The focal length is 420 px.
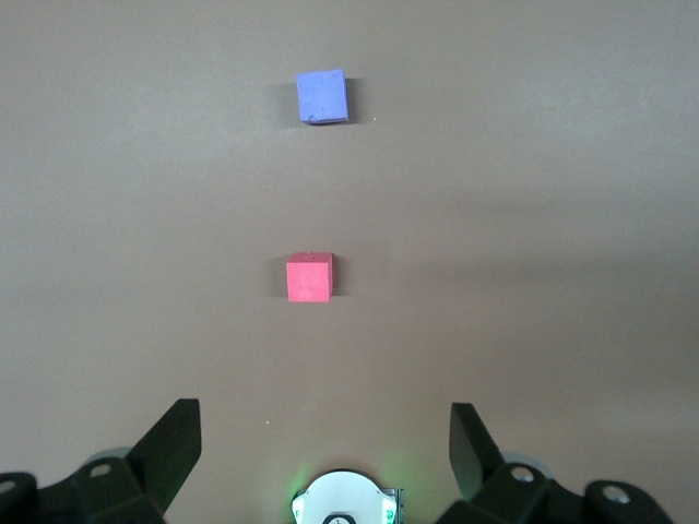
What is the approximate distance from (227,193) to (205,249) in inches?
3.77

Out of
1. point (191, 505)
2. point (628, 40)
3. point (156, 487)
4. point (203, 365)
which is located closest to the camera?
point (156, 487)

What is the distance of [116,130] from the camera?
2.034ft

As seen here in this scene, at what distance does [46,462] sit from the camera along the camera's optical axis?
2.549ft

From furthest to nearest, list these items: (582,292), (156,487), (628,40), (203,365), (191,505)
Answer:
1. (191,505)
2. (203,365)
3. (582,292)
4. (628,40)
5. (156,487)

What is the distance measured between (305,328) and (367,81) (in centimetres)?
38.6

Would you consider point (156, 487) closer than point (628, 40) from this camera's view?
Yes

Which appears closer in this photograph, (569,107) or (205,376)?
(569,107)

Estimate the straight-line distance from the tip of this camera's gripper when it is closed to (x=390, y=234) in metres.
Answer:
0.499

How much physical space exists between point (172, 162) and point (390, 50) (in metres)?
0.355

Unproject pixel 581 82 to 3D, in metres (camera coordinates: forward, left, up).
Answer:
(0.582, -0.317, 0.256)

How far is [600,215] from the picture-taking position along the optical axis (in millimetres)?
627

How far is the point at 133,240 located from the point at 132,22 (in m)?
0.312

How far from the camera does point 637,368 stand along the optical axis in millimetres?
687

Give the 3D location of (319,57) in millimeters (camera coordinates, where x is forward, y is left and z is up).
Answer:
(586, 47, 291)

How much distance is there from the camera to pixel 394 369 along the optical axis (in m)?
0.704

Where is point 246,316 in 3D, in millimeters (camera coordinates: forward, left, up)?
(688, 173, -80)

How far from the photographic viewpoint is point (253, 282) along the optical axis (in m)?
0.673

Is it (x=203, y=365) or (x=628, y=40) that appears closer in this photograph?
(x=628, y=40)

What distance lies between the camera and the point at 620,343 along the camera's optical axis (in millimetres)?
677

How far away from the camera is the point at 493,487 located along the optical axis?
0.102 metres

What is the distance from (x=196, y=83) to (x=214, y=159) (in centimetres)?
10.8

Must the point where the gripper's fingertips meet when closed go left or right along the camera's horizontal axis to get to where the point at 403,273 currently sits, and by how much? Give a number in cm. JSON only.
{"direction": "right", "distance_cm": 8.9}

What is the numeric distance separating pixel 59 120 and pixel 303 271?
16.73 inches

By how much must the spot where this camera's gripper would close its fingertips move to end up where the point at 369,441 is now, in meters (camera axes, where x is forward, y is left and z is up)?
(0.577, -0.040, -0.245)

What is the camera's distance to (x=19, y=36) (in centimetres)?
59.1

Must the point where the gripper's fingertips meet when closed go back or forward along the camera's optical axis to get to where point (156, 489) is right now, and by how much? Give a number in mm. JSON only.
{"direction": "back", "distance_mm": 44}
